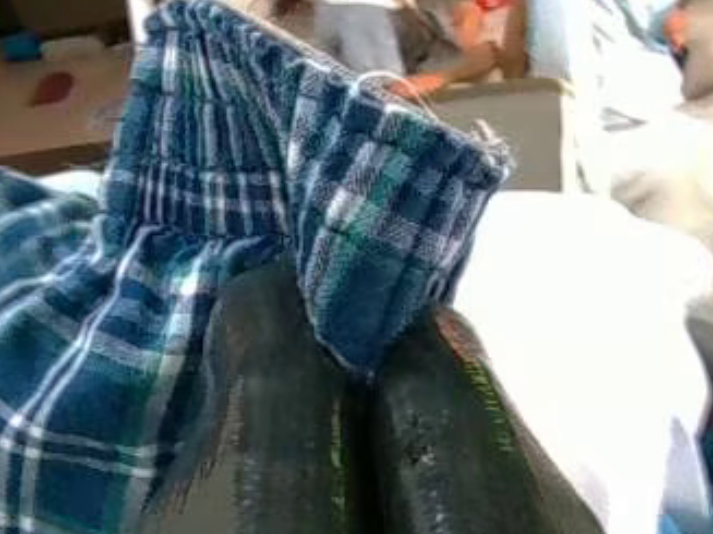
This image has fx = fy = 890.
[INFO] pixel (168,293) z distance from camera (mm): 116
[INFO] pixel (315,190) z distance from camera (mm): 80
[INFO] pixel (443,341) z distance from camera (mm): 75
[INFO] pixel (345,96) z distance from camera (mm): 80
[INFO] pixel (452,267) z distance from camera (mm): 78
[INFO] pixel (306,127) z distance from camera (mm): 82
